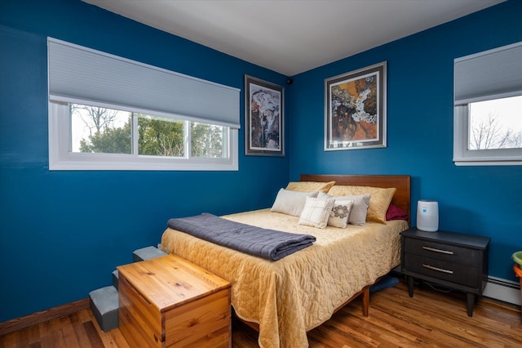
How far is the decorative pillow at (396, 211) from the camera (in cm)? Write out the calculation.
Edges: (385, 215), (408, 215)
Actual span ≈ 24.8 cm
Apparent span = 408 - 385 = 23 px
Focal length ≈ 260 px
Depth = focal length * actual span / apparent span = 260 * 24.8 / 23 = 280.3 cm
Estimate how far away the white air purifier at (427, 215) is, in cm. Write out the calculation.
Edges: (428, 200), (428, 232)
Actual span ≈ 31.6 cm
Apparent span = 232 - 200 = 32 px
Depth = focal length * actual span / apparent span = 260 * 31.6 / 32 = 256.8 cm
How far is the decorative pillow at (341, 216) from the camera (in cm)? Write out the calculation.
Edges: (343, 200), (336, 227)
Actual span ≈ 26.9 cm
Apparent span = sqrt((343 - 336)^2 + (227 - 200)^2) = 28 px
Depth = focal length * actual span / apparent span = 260 * 26.9 / 28 = 249.8 cm
